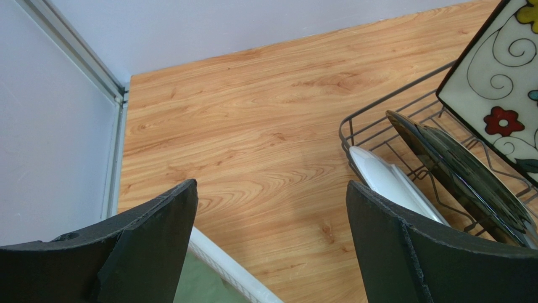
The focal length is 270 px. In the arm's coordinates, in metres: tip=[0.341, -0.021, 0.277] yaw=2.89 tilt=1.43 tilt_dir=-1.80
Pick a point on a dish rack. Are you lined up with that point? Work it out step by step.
Dish rack: pixel (376, 137)
Going straight down, the gripper lands at: (297, 269)
Offset right in the image ≈ 0.142 m
Offset up in the image ≈ 0.205 m
Image right, in the arm's axes = (cos(yaw), sin(yaw)) = (cos(2.89), sin(2.89)) = (-0.969, 0.249)
Image up, in the arm's axes = (-sin(yaw), cos(yaw)) = (-0.249, -0.969)
Move = offset right × image right + offset up × image up = 0.142 × (-0.969, 0.249) + 0.205 × (-0.249, -0.969) = (-0.189, -0.163) m
Goal = tip + move = (0.341, -0.021) + (-0.189, -0.163) = (0.152, -0.184) m
Length of the move = √((-0.189)² + (-0.163)²) = 0.250 m
Lined up (within 0.02 m)? 0.250 ≥ 0.02, so no
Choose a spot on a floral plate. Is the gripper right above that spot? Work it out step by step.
Floral plate: pixel (479, 95)
Going straight down, the gripper lands at: (297, 269)
Offset right in the image ≈ 0.227 m
Offset up in the image ≈ 0.165 m
Image right, in the arm's axes = (cos(yaw), sin(yaw)) = (cos(2.89), sin(2.89)) = (-0.969, 0.249)
Image up, in the arm's axes = (-sin(yaw), cos(yaw)) = (-0.249, -0.969)
Move = offset right × image right + offset up × image up = 0.227 × (-0.969, 0.249) + 0.165 × (-0.249, -0.969) = (-0.261, -0.103) m
Goal = tip + move = (0.341, -0.021) + (-0.261, -0.103) = (0.080, -0.124) m
Length of the move = √((-0.261)² + (-0.103)²) = 0.281 m
Lined up (within 0.02 m)? 0.281 ≥ 0.02, so no
